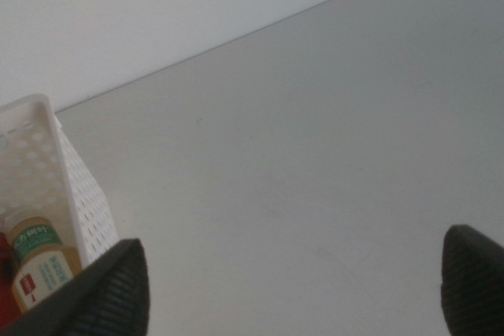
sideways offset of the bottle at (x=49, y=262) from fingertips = left by 7.9 in
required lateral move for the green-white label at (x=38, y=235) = left
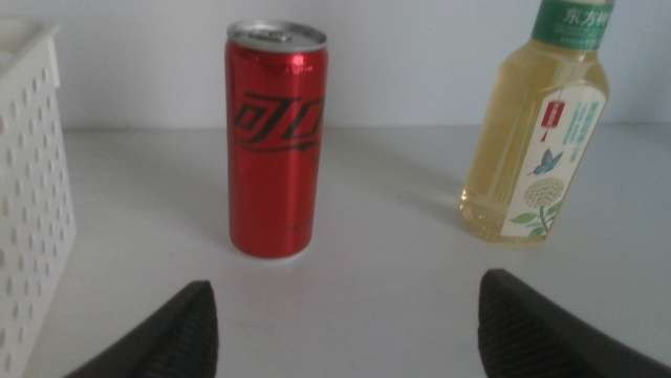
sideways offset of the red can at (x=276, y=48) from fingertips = left by 1.3 in
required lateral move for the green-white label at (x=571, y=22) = right
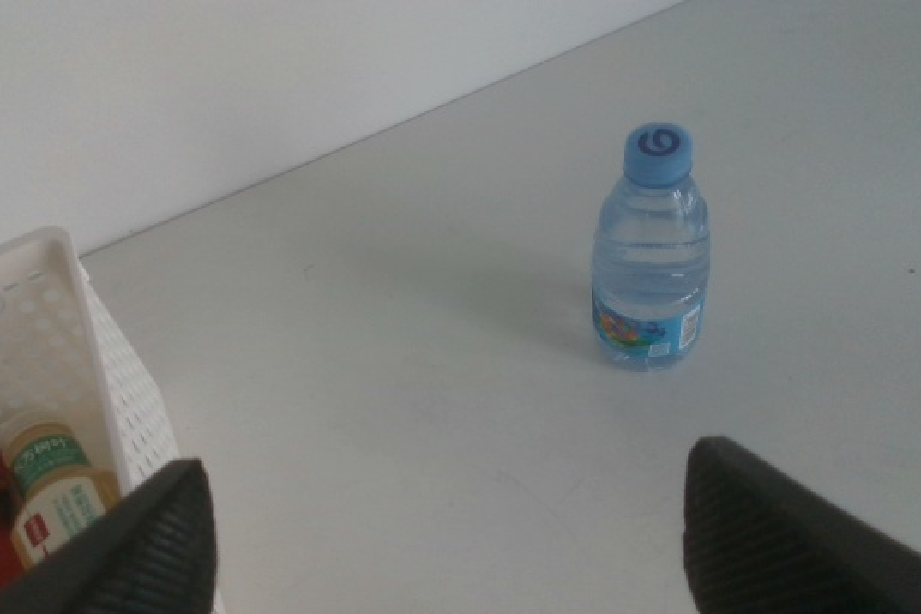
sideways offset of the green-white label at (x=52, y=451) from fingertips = left by 8.9 in
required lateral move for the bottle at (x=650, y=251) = right
